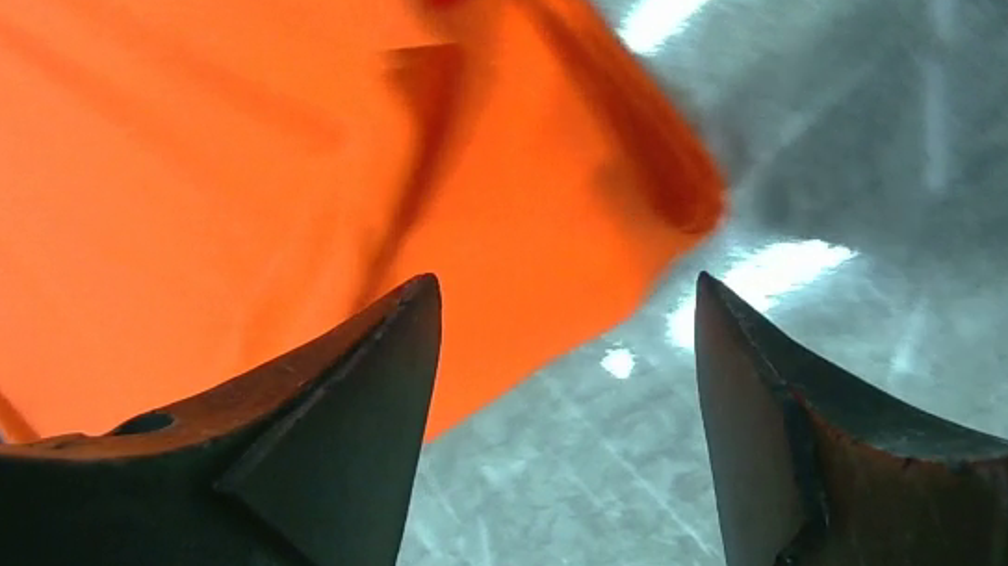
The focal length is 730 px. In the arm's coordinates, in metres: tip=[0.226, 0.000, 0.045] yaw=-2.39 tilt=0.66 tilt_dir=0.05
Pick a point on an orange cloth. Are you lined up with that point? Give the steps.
Orange cloth: at (251, 114)
Going straight down, the gripper lands at: (641, 224)
Error right in the picture ≈ -0.137 m
Error up in the picture ≈ 0.004 m
Picture right, in the arm's axes = (cos(yaw), sin(yaw)) = (cos(-2.39), sin(-2.39)) = (-0.731, -0.683)
Picture up, in the arm's axes = (-sin(yaw), cos(yaw)) = (0.683, -0.731)
Move = error right × picture right + error up × picture up = -0.137 × (-0.731, -0.683) + 0.004 × (0.683, -0.731) = (0.103, 0.091) m
Goal = tip + move = (0.226, 0.000) + (0.103, 0.091) = (0.329, 0.091) m
Distance to move = √(0.103² + 0.091²) = 0.137 m
Lined up (within 0.02 m)? 0.137 ≥ 0.02, so no
